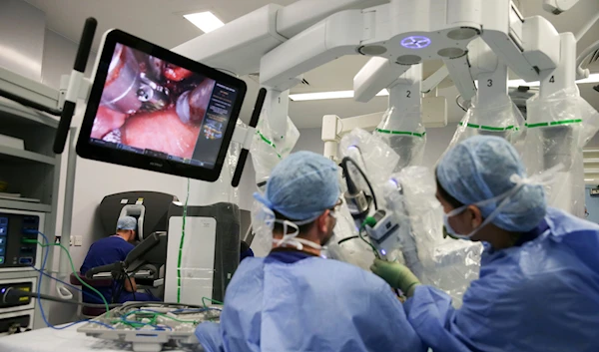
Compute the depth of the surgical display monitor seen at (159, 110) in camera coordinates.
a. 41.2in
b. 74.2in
b
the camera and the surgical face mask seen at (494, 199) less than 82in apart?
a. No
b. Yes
b
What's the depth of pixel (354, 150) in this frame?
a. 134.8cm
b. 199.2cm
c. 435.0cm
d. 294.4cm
b
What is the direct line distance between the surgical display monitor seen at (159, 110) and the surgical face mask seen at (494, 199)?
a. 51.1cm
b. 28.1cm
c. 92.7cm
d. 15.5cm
c
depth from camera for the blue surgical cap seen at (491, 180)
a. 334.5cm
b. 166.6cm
b
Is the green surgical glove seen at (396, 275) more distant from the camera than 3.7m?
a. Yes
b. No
b
